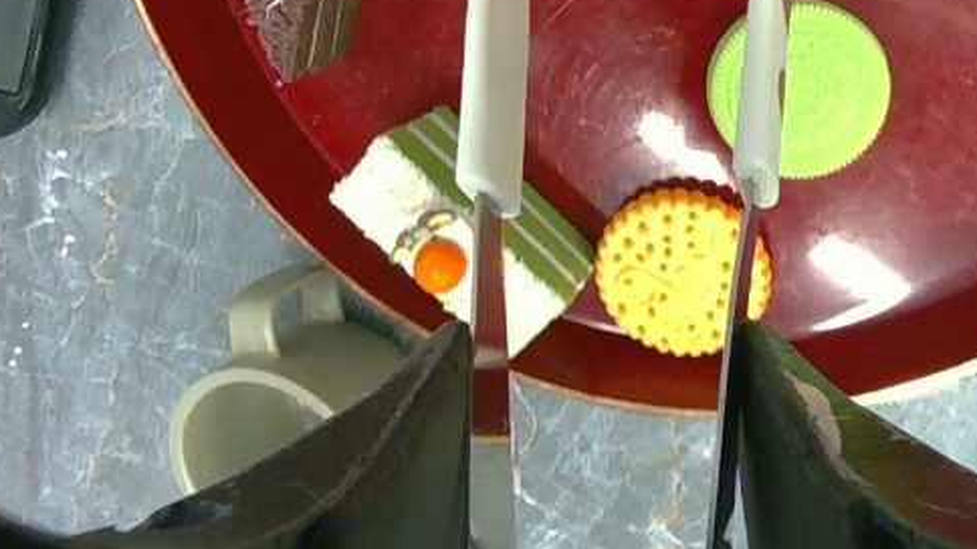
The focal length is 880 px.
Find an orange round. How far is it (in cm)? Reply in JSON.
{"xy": [683, 269], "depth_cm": 23.8}
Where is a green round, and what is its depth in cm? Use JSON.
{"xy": [826, 87], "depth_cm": 21.5}
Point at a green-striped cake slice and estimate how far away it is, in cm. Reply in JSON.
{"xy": [402, 176], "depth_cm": 22.0}
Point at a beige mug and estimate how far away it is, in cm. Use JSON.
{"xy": [253, 420], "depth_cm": 27.7}
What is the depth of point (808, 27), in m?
0.211
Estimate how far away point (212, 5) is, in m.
0.250
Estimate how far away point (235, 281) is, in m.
0.294
